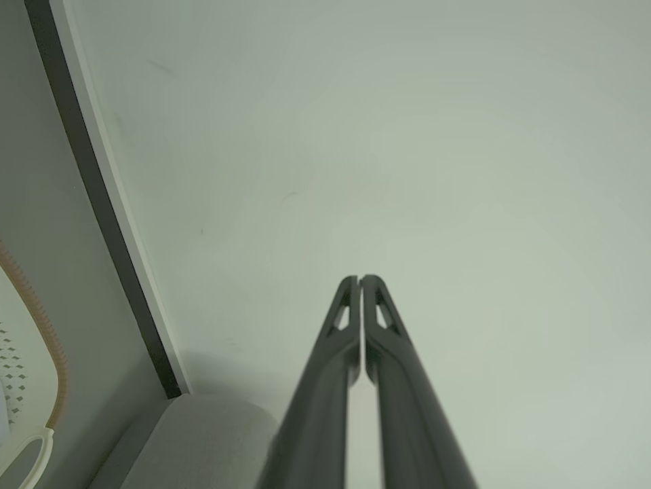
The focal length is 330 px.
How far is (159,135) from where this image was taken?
1.926 ft

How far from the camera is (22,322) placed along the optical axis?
38.2 cm

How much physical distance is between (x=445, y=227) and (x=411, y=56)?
288 millimetres

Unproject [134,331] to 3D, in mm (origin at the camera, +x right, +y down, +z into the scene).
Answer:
(-420, 193, 752)

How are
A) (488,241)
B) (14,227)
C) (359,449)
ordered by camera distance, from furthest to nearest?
(359,449) → (488,241) → (14,227)

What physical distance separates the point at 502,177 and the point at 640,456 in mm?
968

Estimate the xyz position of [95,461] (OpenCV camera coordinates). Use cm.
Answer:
(-44.2, 41.6, 63.2)

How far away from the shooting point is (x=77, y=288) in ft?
1.996

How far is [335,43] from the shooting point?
1.644 ft

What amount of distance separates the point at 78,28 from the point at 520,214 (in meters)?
0.783

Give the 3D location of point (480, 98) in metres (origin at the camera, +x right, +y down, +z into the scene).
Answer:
(0.243, -0.230, 0.508)

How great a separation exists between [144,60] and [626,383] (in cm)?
119.5

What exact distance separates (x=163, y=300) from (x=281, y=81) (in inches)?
20.16

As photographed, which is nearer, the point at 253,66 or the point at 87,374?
the point at 253,66

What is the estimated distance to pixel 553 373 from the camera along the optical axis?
71.8 cm

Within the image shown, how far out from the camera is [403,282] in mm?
660

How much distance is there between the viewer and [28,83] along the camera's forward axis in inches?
20.33

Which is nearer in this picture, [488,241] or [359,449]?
[488,241]

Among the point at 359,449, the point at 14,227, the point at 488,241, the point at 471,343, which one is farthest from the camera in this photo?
the point at 359,449

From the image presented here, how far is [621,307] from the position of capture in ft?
2.052

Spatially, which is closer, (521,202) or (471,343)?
(521,202)

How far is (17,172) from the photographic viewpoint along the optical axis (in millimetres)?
503

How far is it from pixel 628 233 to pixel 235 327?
32.07 inches
